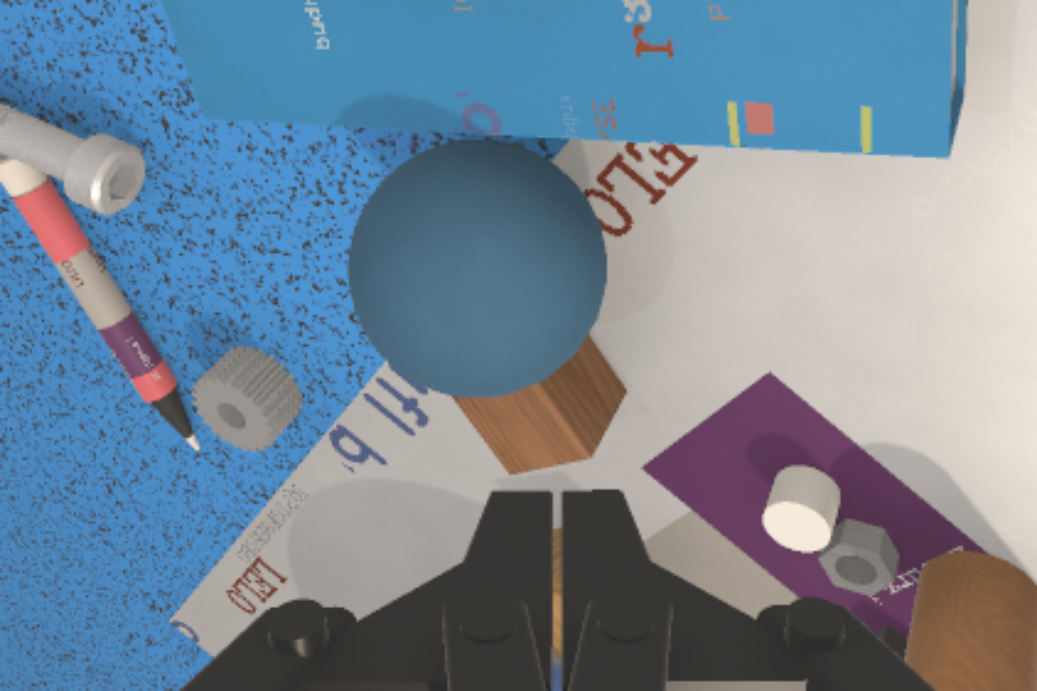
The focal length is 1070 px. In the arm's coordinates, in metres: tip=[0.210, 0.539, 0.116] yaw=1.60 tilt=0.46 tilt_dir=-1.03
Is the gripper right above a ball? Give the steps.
Ball: at (477, 269)
Spot straight below the gripper: (830, 15)
Offset right in the picture ≈ -0.066 m
Offset up in the picture ≈ -0.063 m
Picture right, in the arm's axes = (cos(yaw), sin(yaw)) = (cos(1.60), sin(1.60)) = (-0.029, 1.000)
Picture up, in the arm's axes = (-sin(yaw), cos(yaw)) = (-1.000, -0.029)
Move = offset right · picture right + offset up · picture up = -0.066 · (-0.029, 1.000) + (-0.063) · (-1.000, -0.029) = (0.065, -0.064) m
New position = tip + move = (0.210, 0.539) + (0.065, -0.064) = (0.275, 0.475) m
Distance to move = √(0.065² + (-0.064)²) = 0.091 m
Lined up (within 0.02 m)? 0.091 ≥ 0.02, so no
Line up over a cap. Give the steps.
Cap: at (802, 507)
Spot straight below the gripper: (830, 15)
Offset right in the picture ≈ 0.011 m, after correcting for the viewing angle (in raw pixels, the point is left of the landing spot)
Offset up in the picture ≈ -0.154 m
Picture right, in the arm's axes = (cos(yaw), sin(yaw)) = (cos(1.60), sin(1.60)) = (-0.029, 1.000)
Picture up, in the arm's axes = (-sin(yaw), cos(yaw)) = (-1.000, -0.029)
Move = offset right · picture right + offset up · picture up = 0.011 · (-0.029, 1.000) + (-0.154) · (-1.000, -0.029) = (0.154, 0.015) m
New position = tip + move = (0.210, 0.539) + (0.154, 0.015) = (0.364, 0.554) m
Distance to move = √(0.154² + 0.015²) = 0.155 m
Lined up already (within 0.02 m)? 0.155 ≥ 0.02, so no
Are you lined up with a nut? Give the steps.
Nut: at (853, 566)
Spot straight below the gripper: (830, 15)
Offset right in the picture ≈ 0.029 m
Offset up in the picture ≈ -0.185 m
Picture right, in the arm's axes = (cos(yaw), sin(yaw)) = (cos(1.60), sin(1.60)) = (-0.029, 1.000)
Picture up, in the arm's axes = (-sin(yaw), cos(yaw)) = (-1.000, -0.029)
Move = offset right · picture right + offset up · picture up = 0.029 · (-0.029, 1.000) + (-0.185) · (-1.000, -0.029) = (0.184, 0.034) m
New position = tip + move = (0.210, 0.539) + (0.184, 0.034) = (0.394, 0.573) m
Distance to move = √(0.184² + 0.034²) = 0.187 m
Lined up (within 0.02 m)? 0.187 ≥ 0.02, so no
